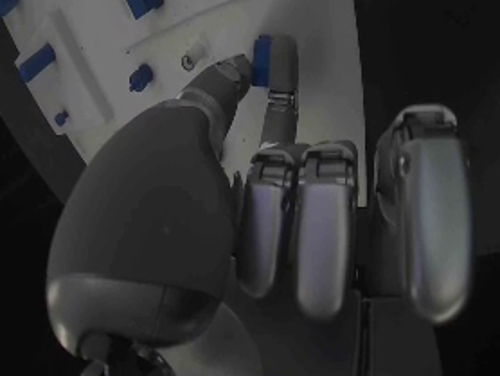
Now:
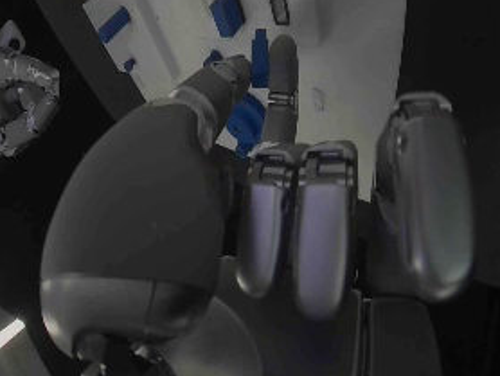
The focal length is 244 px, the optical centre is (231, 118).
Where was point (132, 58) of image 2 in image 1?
[63, 110]
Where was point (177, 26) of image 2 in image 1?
[101, 48]
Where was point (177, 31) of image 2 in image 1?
[101, 55]
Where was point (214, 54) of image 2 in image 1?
[140, 65]
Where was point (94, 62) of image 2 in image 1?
[37, 136]
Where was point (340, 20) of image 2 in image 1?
out of view
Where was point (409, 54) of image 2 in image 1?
out of view
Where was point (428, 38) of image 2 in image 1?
out of view
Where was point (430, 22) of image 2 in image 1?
out of view
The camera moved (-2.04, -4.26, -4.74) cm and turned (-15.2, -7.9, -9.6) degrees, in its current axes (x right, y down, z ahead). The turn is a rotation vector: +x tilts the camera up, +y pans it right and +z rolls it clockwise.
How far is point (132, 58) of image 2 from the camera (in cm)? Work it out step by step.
In image 1: (63, 110)
Lens distortion: too large to triangulate
Estimated depth: about 30.1 cm
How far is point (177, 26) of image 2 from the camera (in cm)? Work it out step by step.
In image 1: (101, 48)
Lens distortion: too large to triangulate
Estimated depth: about 23.1 cm
